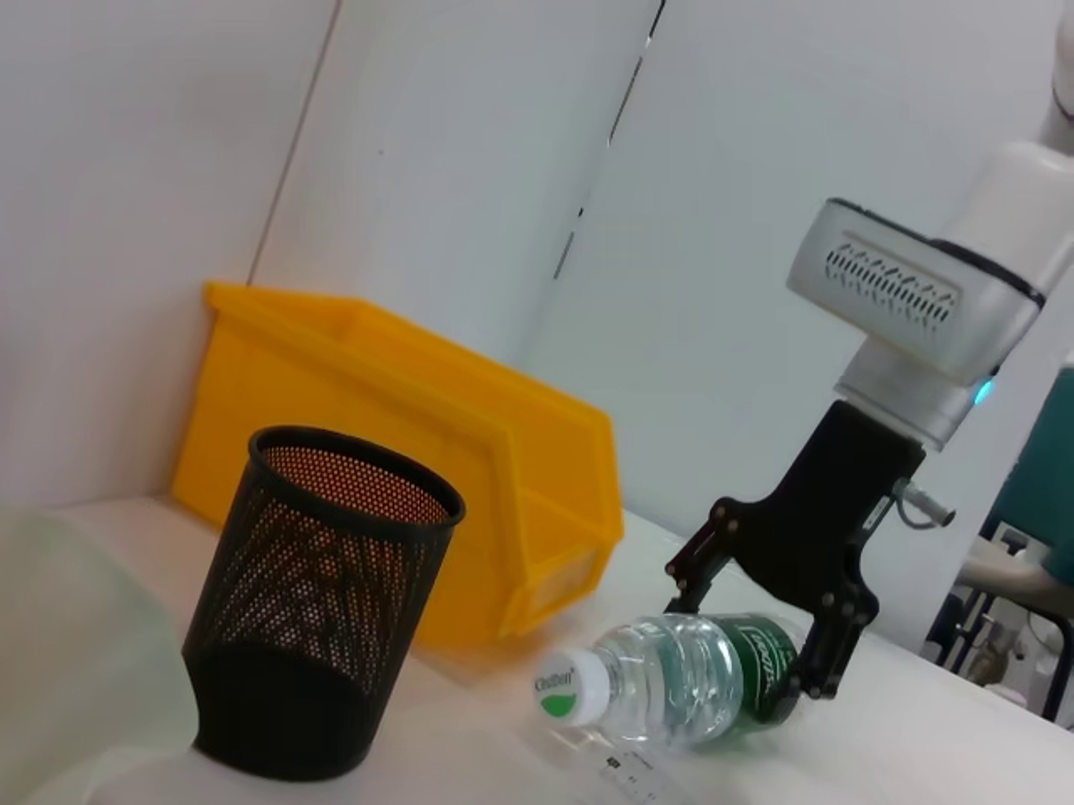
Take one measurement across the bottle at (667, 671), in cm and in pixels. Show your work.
Physical size ≈ 6.0 cm
Endpoints: (667, 614), (667, 745)
Apparent size = 745 - 614 = 131 px
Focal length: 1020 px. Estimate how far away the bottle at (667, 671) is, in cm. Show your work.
Depth = focal length × physical size / apparent size = 1020 × 6.0 / 131 = 46.7 cm
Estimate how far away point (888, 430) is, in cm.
46.2
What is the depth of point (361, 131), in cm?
57.8
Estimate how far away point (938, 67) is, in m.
0.788
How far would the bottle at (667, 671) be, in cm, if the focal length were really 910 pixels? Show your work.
Depth = focal length × physical size / apparent size = 910 × 6.0 / 131 = 41.7 cm
